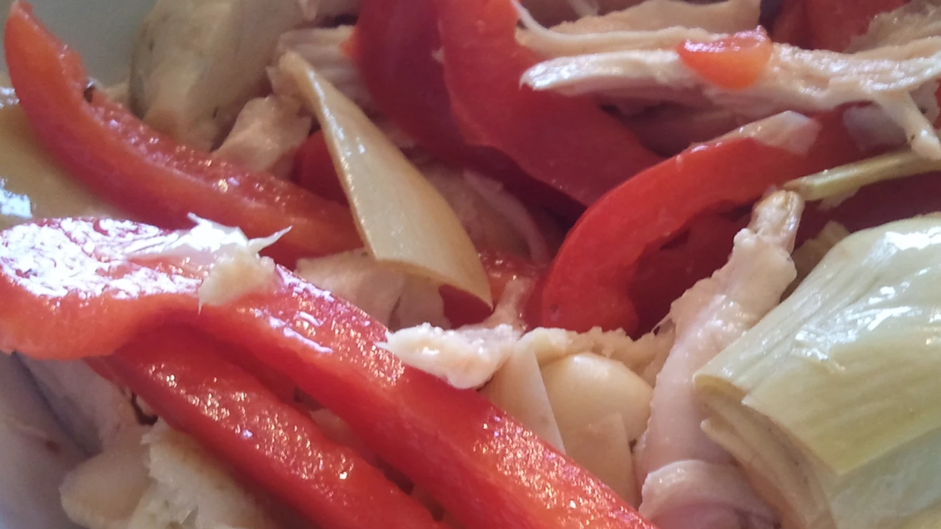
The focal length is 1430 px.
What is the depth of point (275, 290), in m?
0.157
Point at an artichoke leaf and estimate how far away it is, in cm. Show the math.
Position in the image: (391, 192)
Edge pixels: (284, 53), (483, 301)
Size in the image = √((483 − 284)² + (301 − 53)²) = 318 px
True size ≈ 4.0 cm
Depth = focal length × true size ÷ size in the image = 1430 × 4.0 ÷ 318 = 18.0 cm
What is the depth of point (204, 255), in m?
0.159
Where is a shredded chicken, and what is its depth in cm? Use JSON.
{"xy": [678, 412], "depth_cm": 15.8}
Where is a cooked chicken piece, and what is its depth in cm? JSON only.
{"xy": [779, 79], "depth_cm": 17.5}
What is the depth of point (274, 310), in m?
0.155
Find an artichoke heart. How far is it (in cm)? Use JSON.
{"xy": [912, 378], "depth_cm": 14.5}
